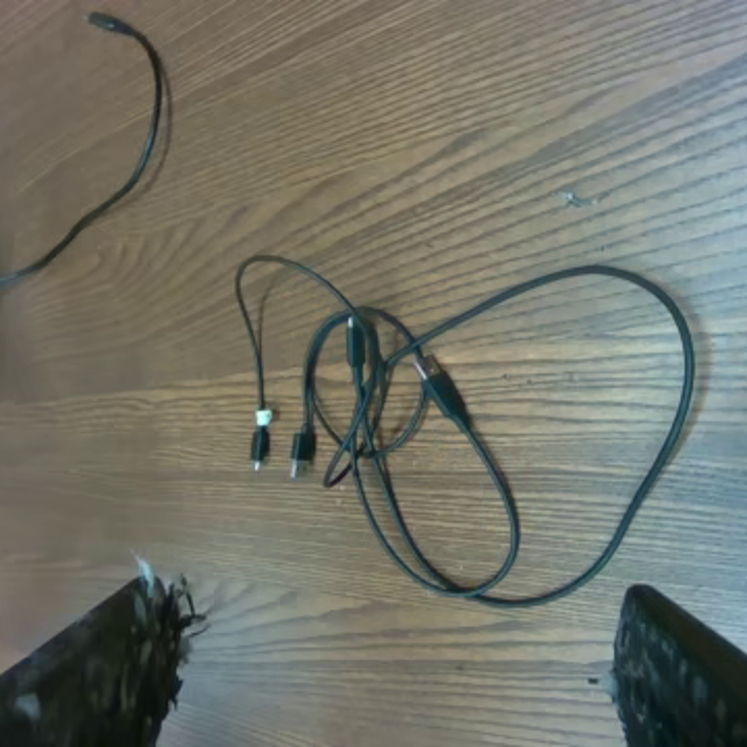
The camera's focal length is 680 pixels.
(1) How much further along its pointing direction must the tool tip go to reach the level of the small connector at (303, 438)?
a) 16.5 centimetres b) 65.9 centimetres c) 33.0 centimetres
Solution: c) 33.0 centimetres
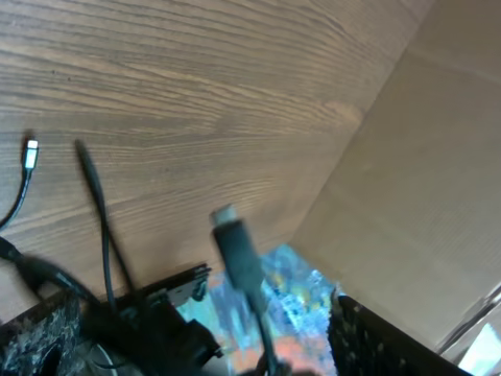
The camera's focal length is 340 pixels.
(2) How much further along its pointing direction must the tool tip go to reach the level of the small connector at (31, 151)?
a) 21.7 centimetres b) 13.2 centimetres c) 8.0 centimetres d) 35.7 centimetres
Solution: a) 21.7 centimetres
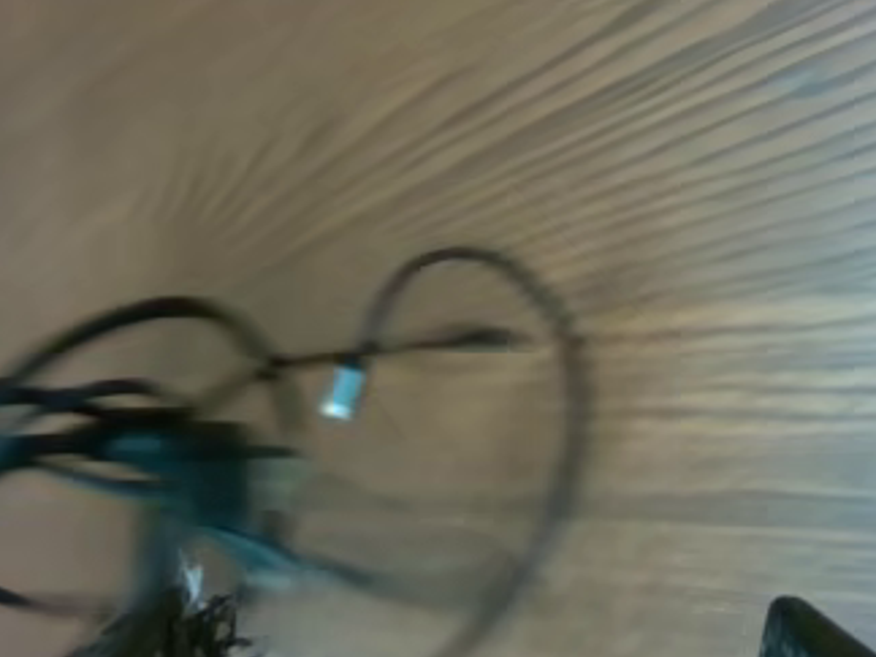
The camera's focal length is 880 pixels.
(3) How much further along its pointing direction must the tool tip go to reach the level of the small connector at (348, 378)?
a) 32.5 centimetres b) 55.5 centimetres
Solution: a) 32.5 centimetres
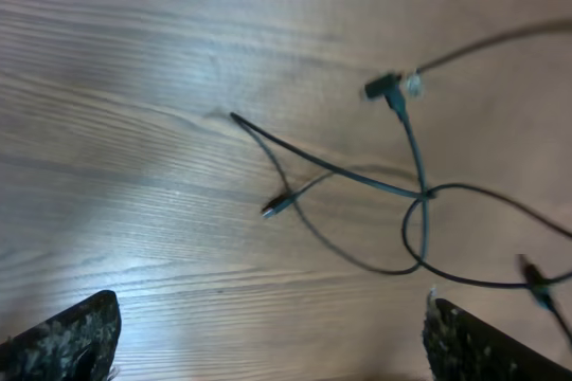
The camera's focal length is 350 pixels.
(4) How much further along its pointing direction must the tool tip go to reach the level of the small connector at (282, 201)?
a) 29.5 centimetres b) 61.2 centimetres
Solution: a) 29.5 centimetres
